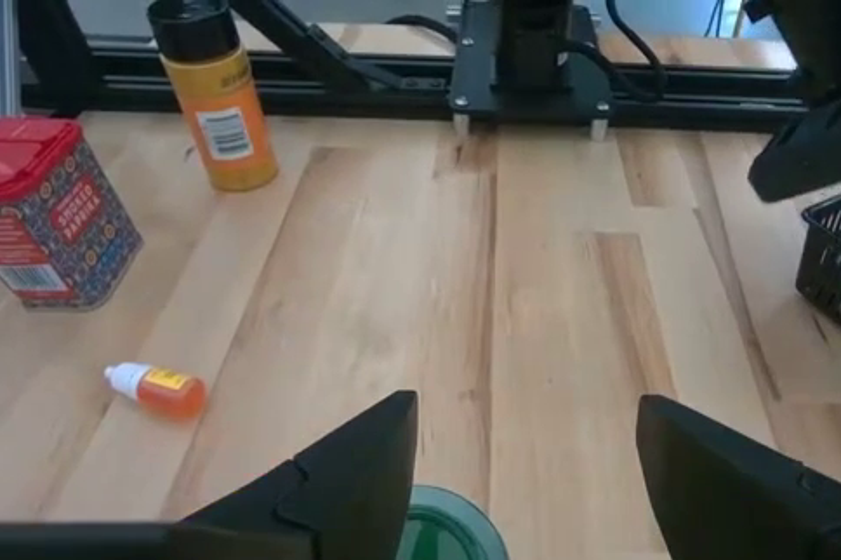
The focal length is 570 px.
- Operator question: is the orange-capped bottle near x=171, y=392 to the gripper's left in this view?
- yep
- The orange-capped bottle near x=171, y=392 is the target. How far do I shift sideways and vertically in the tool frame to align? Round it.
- left: 15 cm, down: 7 cm
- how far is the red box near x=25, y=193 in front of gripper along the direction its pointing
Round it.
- 17 cm
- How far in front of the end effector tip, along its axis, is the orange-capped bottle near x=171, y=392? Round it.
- 13 cm
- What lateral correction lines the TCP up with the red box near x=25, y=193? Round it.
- left: 23 cm
